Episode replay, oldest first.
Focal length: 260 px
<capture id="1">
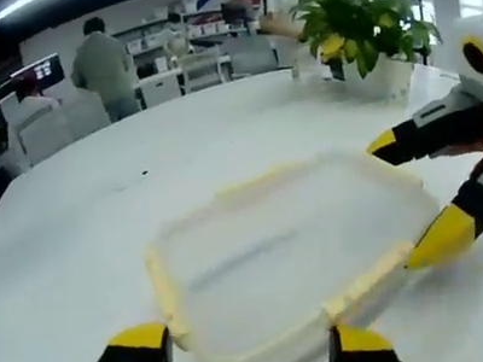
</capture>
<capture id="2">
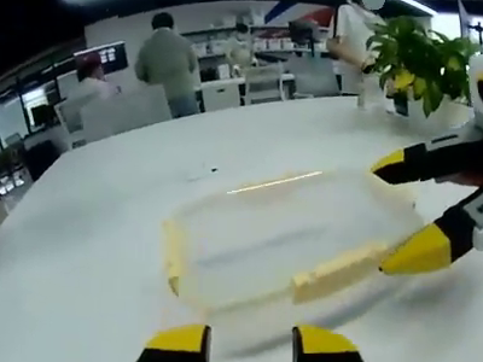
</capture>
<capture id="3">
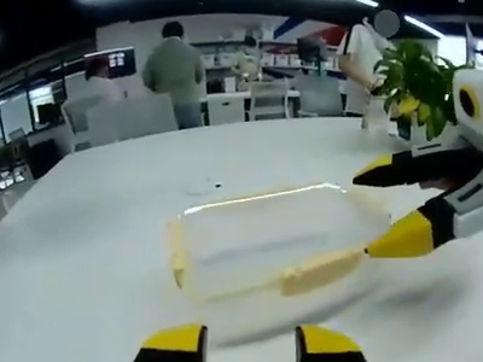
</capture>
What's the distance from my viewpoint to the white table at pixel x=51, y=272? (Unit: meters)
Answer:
0.245 meters
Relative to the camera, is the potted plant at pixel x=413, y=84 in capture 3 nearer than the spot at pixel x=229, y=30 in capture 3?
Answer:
yes
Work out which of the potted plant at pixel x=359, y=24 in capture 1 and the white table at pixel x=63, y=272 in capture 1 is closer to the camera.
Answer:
the white table
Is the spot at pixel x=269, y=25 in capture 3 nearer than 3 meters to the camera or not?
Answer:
no
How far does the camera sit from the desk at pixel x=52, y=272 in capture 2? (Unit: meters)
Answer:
0.240 meters
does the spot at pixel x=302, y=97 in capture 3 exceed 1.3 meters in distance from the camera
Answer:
yes
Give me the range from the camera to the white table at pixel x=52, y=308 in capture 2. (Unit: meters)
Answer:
0.189 meters
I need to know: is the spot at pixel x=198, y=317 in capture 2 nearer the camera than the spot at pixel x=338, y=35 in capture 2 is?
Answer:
yes
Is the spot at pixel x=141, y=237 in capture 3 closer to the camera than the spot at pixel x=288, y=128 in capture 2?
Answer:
yes
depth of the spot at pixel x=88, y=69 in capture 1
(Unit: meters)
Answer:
1.806 meters
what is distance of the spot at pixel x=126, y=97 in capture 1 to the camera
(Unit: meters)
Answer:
2.144 meters
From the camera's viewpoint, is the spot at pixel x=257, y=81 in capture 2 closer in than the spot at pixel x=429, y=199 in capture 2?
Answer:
no
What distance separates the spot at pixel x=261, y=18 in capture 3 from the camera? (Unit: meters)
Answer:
5.153 meters
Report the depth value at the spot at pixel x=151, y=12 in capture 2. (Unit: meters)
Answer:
4.394 meters
